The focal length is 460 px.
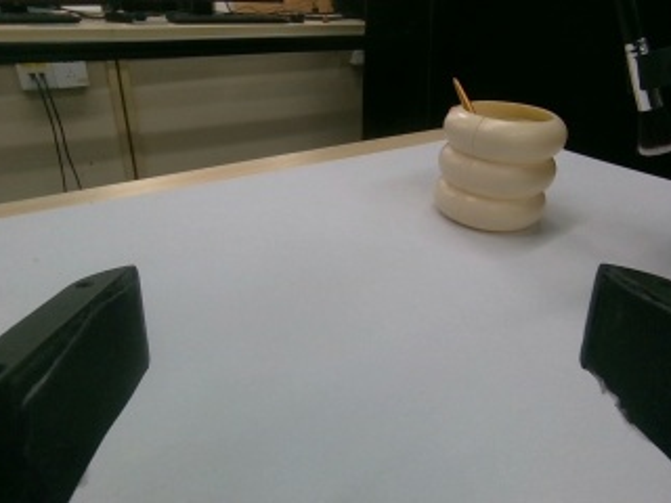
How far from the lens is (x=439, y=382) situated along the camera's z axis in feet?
0.83

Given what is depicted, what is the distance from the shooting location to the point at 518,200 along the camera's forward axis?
0.40 meters

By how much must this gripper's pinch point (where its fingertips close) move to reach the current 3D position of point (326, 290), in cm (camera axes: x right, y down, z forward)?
(-1.2, 2.0, 21.1)

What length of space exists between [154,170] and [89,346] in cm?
161.6

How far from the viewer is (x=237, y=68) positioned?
1575 millimetres

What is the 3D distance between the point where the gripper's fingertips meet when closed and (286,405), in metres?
0.14

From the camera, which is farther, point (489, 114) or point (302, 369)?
point (489, 114)

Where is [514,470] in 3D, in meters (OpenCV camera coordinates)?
(0.081, 0.099, 0.208)

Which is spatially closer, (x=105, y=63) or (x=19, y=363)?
(x=19, y=363)

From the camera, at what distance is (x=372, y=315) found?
302mm

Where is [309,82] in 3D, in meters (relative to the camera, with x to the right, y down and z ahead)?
(-0.103, -0.656, 1.764)

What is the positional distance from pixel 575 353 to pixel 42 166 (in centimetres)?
147.9

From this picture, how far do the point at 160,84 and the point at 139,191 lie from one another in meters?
1.10

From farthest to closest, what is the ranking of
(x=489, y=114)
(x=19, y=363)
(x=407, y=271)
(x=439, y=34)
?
1. (x=439, y=34)
2. (x=489, y=114)
3. (x=407, y=271)
4. (x=19, y=363)

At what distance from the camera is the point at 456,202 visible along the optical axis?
417mm

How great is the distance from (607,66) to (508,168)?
0.87 meters

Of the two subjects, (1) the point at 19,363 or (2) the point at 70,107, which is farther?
(2) the point at 70,107

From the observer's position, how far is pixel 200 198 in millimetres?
450

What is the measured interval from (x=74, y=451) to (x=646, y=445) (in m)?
0.26

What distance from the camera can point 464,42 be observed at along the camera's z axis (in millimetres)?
1409

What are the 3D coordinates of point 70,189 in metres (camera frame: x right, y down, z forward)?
(-0.832, -0.194, 1.388)

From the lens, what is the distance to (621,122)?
1036mm

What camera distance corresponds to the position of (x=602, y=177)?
0.56 meters

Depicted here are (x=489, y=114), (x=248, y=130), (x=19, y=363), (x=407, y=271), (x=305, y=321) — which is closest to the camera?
(x=19, y=363)

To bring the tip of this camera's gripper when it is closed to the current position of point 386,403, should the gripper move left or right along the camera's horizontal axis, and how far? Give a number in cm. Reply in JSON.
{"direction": "right", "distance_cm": 2.2}

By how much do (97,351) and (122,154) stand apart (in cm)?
156.7

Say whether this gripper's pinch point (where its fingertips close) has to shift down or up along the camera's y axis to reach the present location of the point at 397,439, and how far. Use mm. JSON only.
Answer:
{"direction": "down", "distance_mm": 82}
